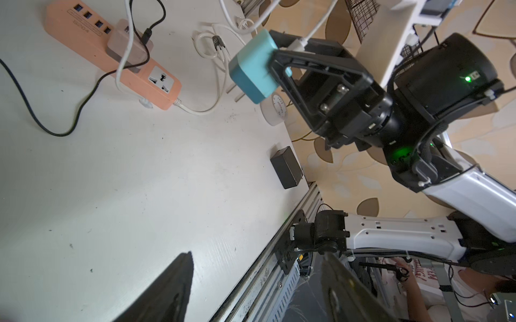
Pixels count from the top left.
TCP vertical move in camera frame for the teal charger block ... up
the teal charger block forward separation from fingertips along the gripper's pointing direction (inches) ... 4.6
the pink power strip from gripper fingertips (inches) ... 13.1
